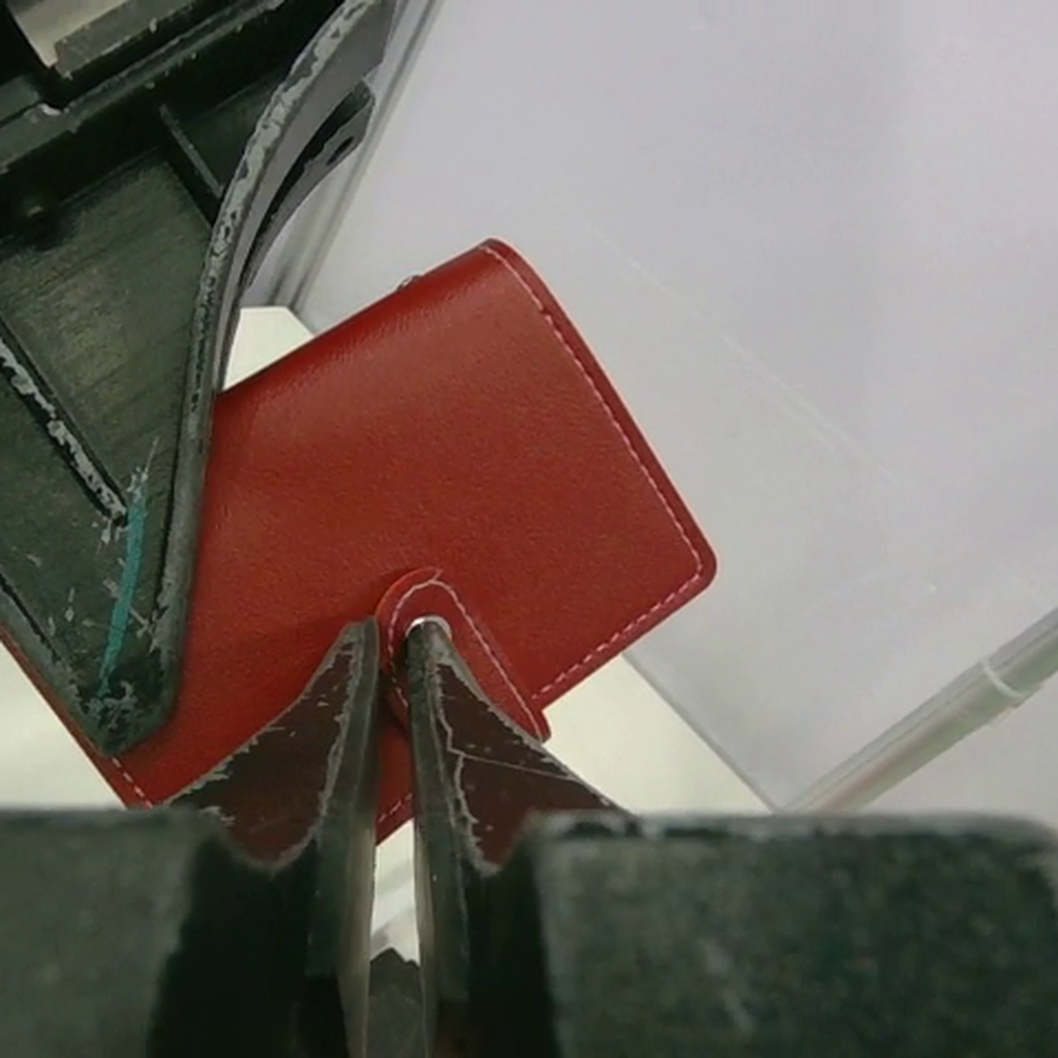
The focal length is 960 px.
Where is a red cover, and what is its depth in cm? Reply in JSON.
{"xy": [437, 483], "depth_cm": 15.2}
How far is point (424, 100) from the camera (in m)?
0.822
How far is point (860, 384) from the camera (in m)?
0.653
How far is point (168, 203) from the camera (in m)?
0.144
